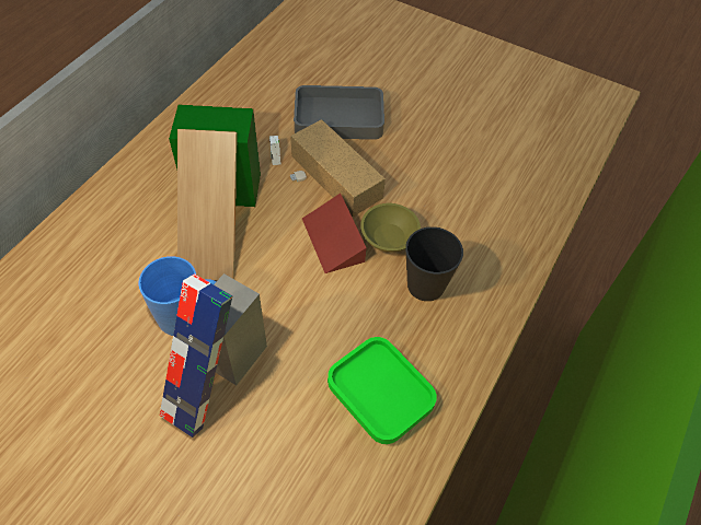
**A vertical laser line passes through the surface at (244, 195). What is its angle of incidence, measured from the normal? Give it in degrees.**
90°

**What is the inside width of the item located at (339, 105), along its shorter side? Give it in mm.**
103 millimetres

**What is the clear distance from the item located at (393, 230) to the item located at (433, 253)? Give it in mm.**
24 millimetres

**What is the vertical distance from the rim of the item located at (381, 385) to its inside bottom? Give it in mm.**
12 millimetres

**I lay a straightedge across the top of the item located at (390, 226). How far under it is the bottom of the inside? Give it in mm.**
28 millimetres

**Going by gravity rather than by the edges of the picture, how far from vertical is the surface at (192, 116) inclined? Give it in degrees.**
90°

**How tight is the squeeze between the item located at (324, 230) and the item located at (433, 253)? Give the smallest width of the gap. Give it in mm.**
72 millimetres

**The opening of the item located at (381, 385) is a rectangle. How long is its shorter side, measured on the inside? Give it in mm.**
102 millimetres

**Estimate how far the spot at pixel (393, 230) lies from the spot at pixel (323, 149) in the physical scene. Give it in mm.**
194 millimetres

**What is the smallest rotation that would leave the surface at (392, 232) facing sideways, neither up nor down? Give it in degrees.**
90°

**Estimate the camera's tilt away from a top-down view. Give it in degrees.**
34°

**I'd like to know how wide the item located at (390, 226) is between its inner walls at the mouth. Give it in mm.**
91 millimetres

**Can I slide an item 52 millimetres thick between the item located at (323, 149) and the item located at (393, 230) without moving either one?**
no

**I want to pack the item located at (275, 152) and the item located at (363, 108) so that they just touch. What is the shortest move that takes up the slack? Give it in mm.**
64 millimetres

